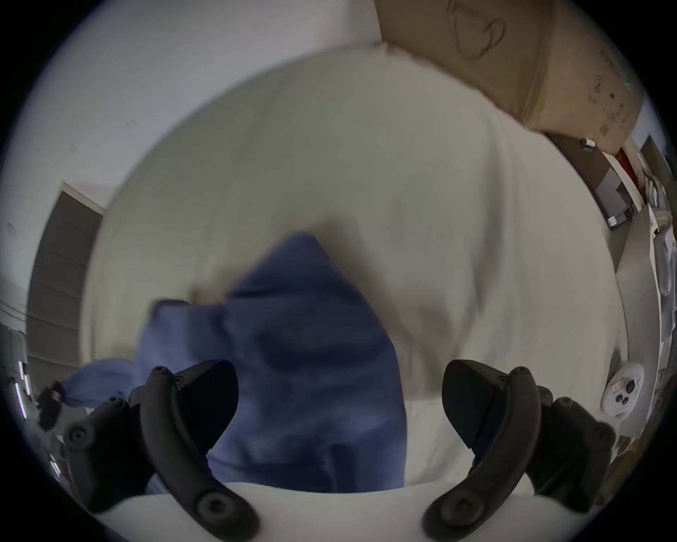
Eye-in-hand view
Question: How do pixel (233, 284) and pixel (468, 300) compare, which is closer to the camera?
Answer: pixel (468, 300)

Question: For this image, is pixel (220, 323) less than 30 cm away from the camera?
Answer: yes

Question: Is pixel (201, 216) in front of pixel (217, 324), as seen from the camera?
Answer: no

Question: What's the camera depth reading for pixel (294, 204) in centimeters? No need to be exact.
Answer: 14 cm

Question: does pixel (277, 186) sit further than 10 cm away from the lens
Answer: yes

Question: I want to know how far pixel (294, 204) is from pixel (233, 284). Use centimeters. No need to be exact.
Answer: 7 cm

